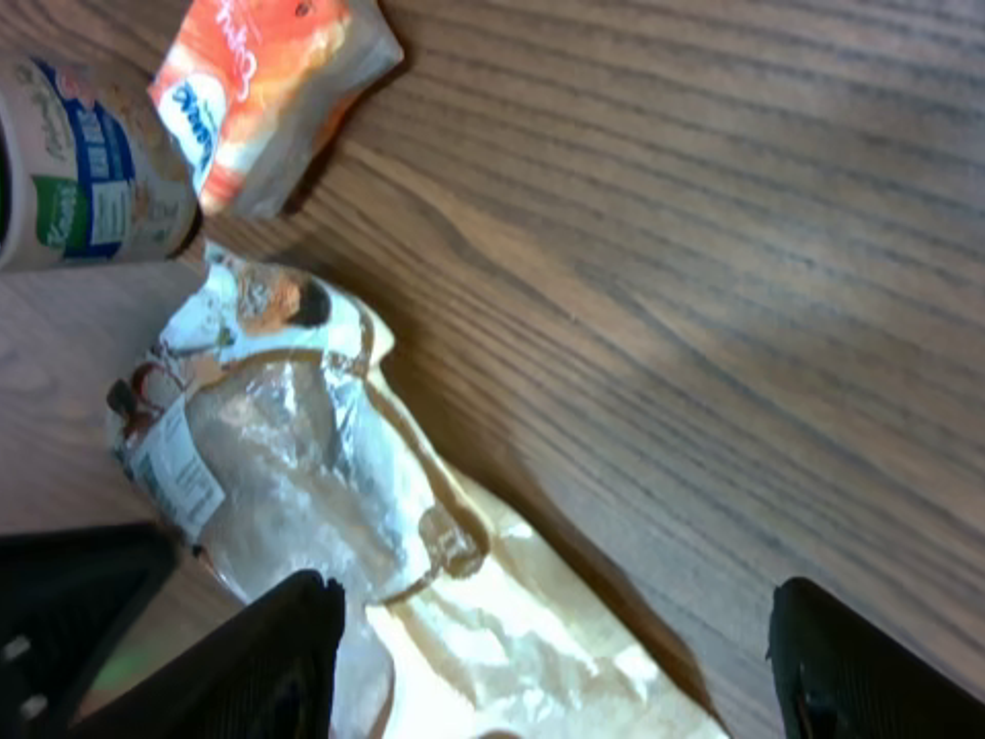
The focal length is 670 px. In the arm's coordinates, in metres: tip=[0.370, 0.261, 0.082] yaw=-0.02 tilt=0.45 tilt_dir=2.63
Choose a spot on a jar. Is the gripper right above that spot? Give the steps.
Jar: at (52, 177)
Going straight down, the gripper lands at: (704, 432)
Offset right in the image ~ -0.177 m
Offset up in the image ~ 0.065 m
Image right, in the arm's axes = (cos(yaw), sin(yaw)) = (cos(-0.02), sin(-0.02)) = (1.000, -0.020)
Image up, in the arm's axes = (-sin(yaw), cos(yaw)) = (0.020, 1.000)
Move = offset right * image right + offset up * image up = -0.177 * (1.000, -0.020) + 0.065 * (0.020, 1.000) = (-0.176, 0.069) m
Goal = tip + move = (0.370, 0.261) + (-0.176, 0.069) = (0.194, 0.330) m
Length of the move = sqrt((-0.176)**2 + 0.069**2) = 0.189 m
Lined up (within 0.02 m)? 0.189 >= 0.02, so no
